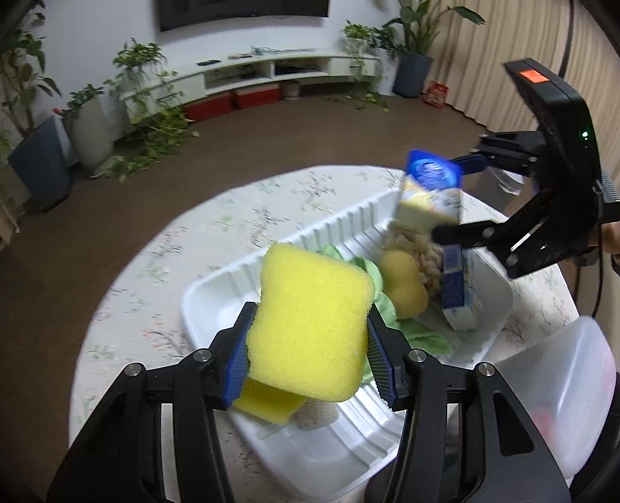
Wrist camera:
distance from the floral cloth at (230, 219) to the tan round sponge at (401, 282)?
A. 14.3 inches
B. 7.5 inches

B

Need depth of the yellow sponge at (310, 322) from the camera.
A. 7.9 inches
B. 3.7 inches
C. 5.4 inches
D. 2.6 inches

B

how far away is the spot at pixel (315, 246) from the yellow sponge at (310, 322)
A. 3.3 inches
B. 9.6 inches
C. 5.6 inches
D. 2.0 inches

C

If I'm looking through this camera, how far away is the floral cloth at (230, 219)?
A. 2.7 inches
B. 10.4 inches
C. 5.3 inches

B

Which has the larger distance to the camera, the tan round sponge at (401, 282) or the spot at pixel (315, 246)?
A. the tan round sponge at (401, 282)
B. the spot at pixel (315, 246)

B

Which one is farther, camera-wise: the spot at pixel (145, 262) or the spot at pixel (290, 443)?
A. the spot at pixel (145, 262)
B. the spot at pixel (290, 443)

A

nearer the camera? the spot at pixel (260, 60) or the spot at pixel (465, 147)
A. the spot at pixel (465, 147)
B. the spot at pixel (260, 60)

B

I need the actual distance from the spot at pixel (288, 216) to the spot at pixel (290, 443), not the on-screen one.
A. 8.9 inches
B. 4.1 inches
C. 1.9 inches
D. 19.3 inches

A

